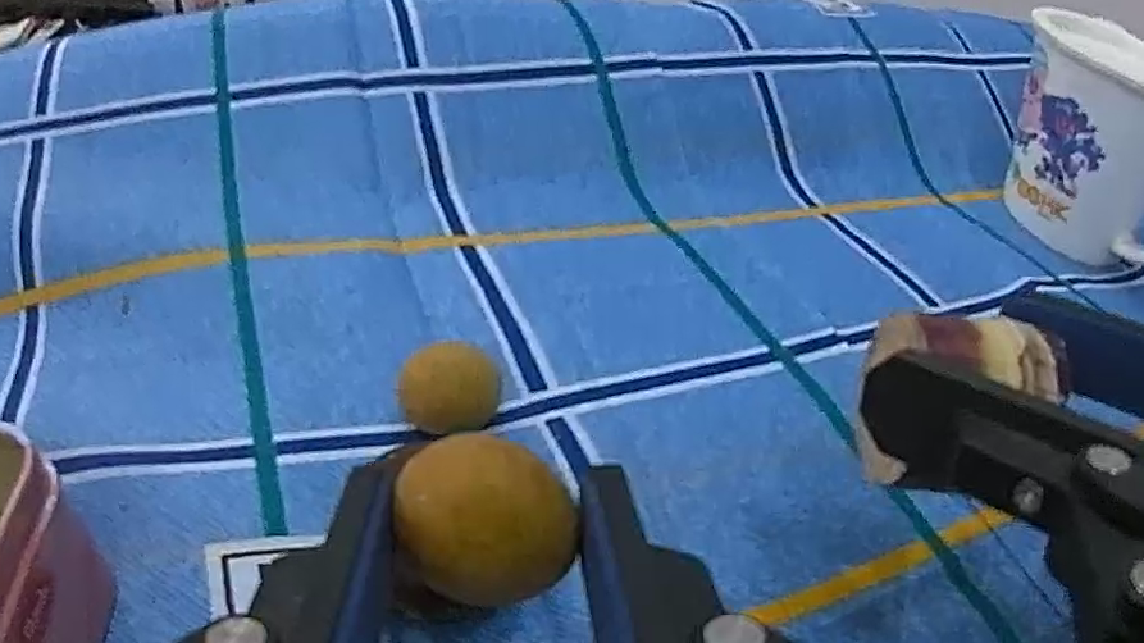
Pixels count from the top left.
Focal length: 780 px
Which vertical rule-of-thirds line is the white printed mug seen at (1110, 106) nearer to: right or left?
Right.

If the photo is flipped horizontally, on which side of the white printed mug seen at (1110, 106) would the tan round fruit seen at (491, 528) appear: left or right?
Right.

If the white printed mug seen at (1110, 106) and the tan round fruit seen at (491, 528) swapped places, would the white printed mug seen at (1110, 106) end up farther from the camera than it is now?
No.

